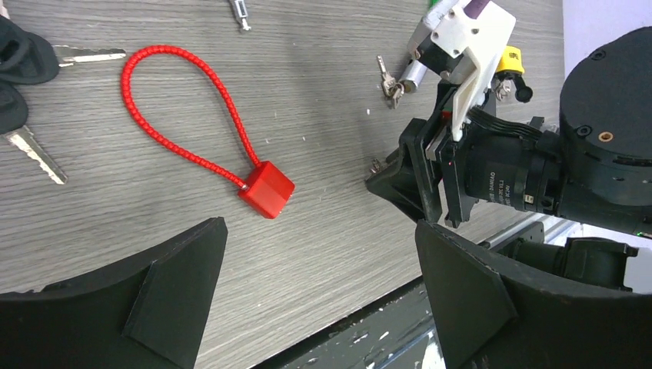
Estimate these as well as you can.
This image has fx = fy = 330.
The photo places the surface at x=373, y=271 at a depth of 0.339 m.
The surface at x=139, y=353 appears at a camera distance of 0.080 m.
The camera depth at the surface at x=401, y=230 is 0.362 m.
Along the camera's viewing axis, the surface at x=452, y=218 is 0.252 m out.
The distance from the camera to the surface at x=566, y=101 is 0.149 m.
In this image, the depth of the surface at x=317, y=321 is roughly 0.300 m.
